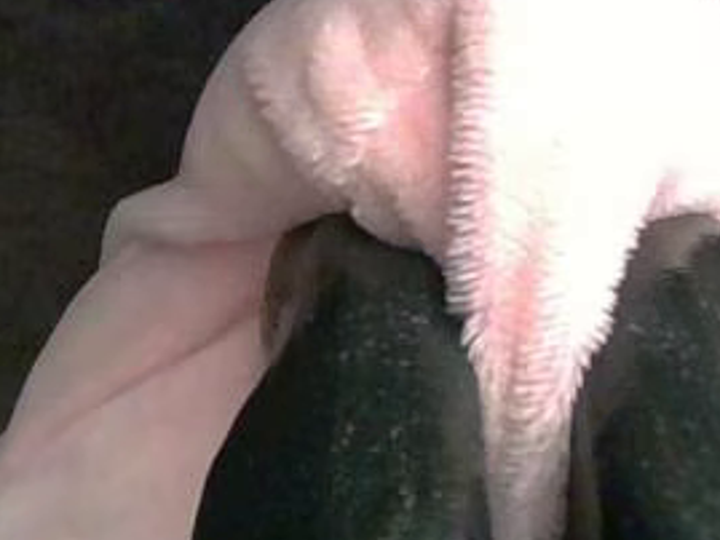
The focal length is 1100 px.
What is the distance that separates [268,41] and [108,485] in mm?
54

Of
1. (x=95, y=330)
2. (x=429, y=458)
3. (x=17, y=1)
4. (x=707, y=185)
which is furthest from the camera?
(x=17, y=1)

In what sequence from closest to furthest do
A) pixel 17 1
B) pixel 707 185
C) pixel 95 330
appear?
pixel 707 185
pixel 95 330
pixel 17 1

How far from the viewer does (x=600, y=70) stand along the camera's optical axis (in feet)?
0.24

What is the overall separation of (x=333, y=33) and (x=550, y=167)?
0.02 meters

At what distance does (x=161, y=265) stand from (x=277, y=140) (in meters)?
0.04

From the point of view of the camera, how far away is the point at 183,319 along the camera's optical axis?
0.11 m

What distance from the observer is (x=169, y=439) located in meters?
0.11

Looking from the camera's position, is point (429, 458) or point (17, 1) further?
point (17, 1)

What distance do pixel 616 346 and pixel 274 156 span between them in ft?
0.10

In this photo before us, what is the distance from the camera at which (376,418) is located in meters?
0.06

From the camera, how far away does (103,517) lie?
11.5 cm

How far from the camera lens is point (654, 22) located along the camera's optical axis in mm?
76

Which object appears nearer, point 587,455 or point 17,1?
point 587,455

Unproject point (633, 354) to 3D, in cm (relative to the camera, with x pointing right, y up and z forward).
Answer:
(1.6, -0.5, 6.5)

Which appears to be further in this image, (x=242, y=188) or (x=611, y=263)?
(x=242, y=188)

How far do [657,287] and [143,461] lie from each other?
0.206ft

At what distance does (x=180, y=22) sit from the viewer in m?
0.15

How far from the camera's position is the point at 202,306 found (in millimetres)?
111

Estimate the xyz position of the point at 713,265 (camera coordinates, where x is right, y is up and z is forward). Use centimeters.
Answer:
(2.5, 0.0, 7.5)

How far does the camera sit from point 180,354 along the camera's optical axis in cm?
11.4

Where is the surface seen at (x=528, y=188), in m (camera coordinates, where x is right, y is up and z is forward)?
(0.011, 0.005, 0.067)
